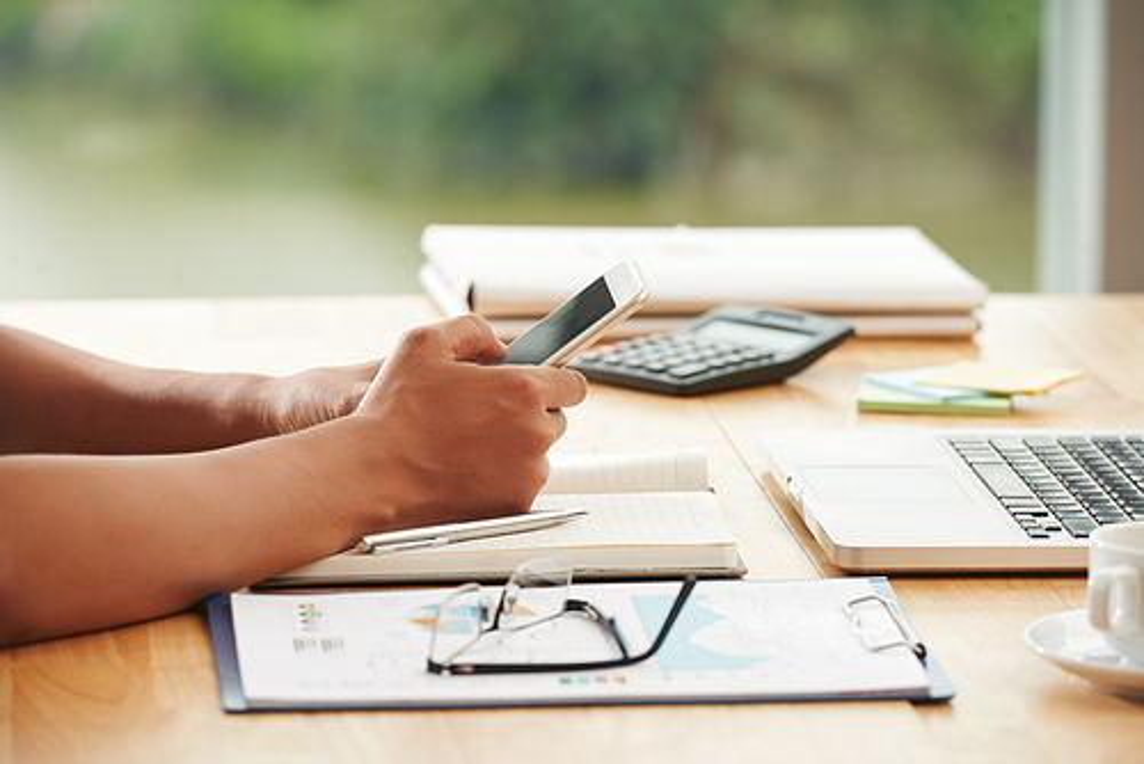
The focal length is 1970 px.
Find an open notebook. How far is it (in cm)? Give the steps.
Pixel: (598, 545)
Edge pixels: (264, 582), (717, 504)
Size in the image = sqrt((717 - 264)^2 + (582 - 504)^2) = 460 px
True size: about 21.8 cm
Distance from the camera = focal length * true size / size in the image = 1970 * 21.8 / 460 = 93.4 cm
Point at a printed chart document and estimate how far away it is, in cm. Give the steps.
Pixel: (685, 669)
Edge pixels: (218, 655), (932, 662)
Size in the image = sqrt((932 - 218)^2 + (662 - 655)^2) = 714 px
True size: about 29.7 cm
Distance from the camera = focal length * true size / size in the image = 1970 * 29.7 / 714 = 81.9 cm
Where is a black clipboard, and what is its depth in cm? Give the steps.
Pixel: (241, 701)
Edge pixels: (220, 673), (941, 673)
Size in the image = 941 - 220 = 721 px
True size: about 30.1 cm
Distance from the camera = focal length * true size / size in the image = 1970 * 30.1 / 721 = 82.2 cm
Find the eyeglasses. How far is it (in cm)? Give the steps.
Pixel: (525, 614)
Edge pixels: (433, 627), (678, 614)
Size in the image = sqrt((678 - 433)^2 + (627 - 614)^2) = 245 px
True size: about 10.5 cm
Distance from the camera = focal length * true size / size in the image = 1970 * 10.5 / 245 = 84.4 cm
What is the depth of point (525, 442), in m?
0.950
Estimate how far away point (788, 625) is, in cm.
84.8
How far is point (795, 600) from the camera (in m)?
0.877
